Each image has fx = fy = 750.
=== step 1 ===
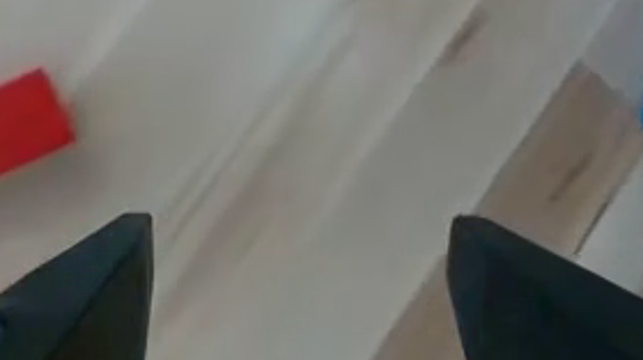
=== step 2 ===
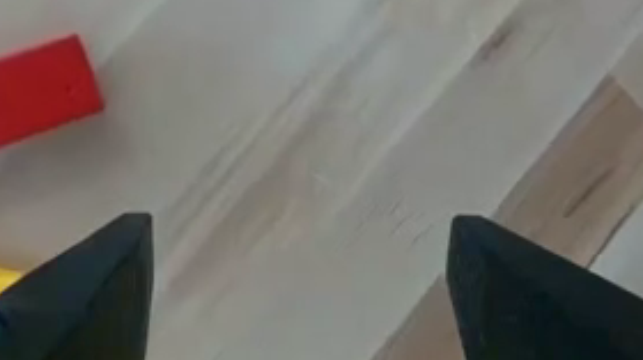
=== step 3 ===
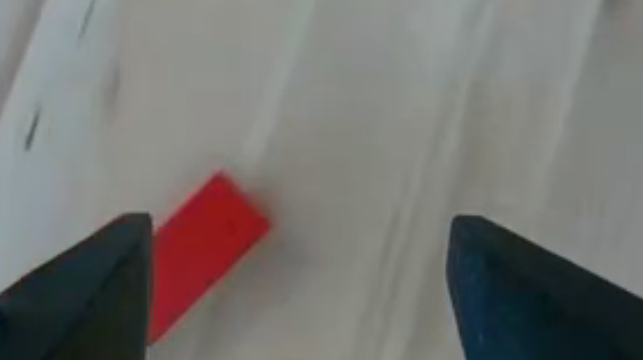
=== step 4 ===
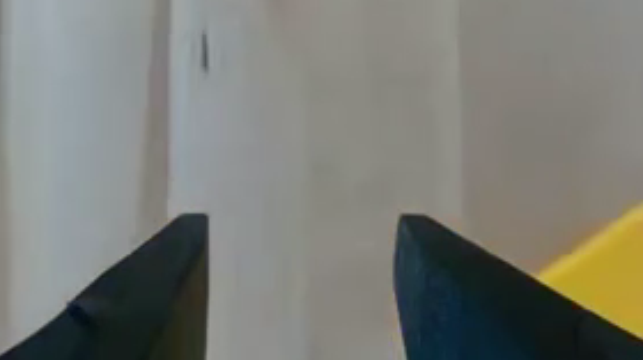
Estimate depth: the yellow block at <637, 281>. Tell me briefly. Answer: 18 centimeters, roughly.
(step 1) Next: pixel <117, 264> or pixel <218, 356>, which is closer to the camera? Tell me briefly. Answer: That's pixel <117, 264>.
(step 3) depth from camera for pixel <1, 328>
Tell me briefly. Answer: I'd say 7 centimeters.
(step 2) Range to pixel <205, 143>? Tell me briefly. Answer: 24 centimeters or so.
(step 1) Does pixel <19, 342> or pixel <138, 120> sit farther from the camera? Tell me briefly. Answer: Probably pixel <138, 120>.
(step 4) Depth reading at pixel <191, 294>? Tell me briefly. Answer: About 8 centimeters.
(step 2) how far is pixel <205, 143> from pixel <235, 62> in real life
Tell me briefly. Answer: Roughly 3 centimeters.
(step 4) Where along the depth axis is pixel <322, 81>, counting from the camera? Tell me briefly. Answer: It's about 22 centimeters away.
